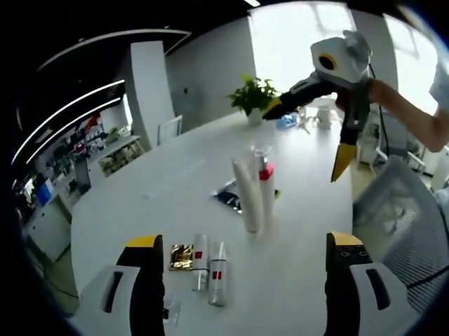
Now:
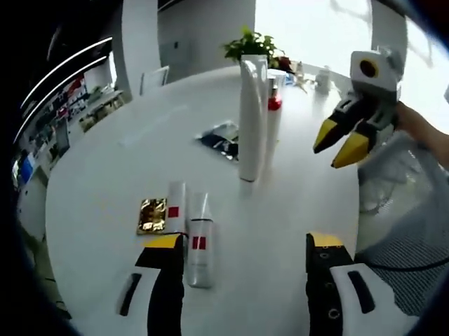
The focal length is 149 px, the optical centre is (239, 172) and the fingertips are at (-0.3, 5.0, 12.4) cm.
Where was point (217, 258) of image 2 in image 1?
[233, 288]
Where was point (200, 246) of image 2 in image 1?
[218, 277]
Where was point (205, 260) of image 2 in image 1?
[221, 287]
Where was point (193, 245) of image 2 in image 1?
[213, 277]
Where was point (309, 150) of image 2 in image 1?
[309, 193]
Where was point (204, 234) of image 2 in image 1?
[221, 269]
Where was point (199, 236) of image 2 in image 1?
[217, 271]
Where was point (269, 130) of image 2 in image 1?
[267, 191]
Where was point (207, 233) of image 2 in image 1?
[223, 269]
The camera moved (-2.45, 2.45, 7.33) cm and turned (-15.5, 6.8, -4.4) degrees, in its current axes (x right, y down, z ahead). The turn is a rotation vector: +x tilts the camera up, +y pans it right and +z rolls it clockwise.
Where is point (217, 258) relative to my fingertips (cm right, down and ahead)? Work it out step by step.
In image 1: (233, 288)
Lens distortion: too large to triangulate
Estimated depth ≈ 16.1 cm
Right of the camera ≈ -2.6 cm
Down from the camera ≈ 10.7 cm
From the fingertips = (right, down, depth) − fingertips = (-2.6, 10.7, 16.1) − (-0.3, 5.0, 12.4) = (-2.3, 5.7, 3.7) cm
Is that point where the fingertips would close? no
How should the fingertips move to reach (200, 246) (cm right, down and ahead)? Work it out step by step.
In image 1: (218, 277)
Lens distortion: too large to triangulate
Estimated depth ≈ 14.4 cm
Right of the camera ≈ -4.2 cm
Down from the camera ≈ 8.2 cm
From the fingertips = (right, down, depth) − fingertips = (-4.2, 8.2, 14.4) − (-0.3, 5.0, 12.4) = (-3.9, 3.2, 2.0) cm
Is that point where the fingertips would close? no
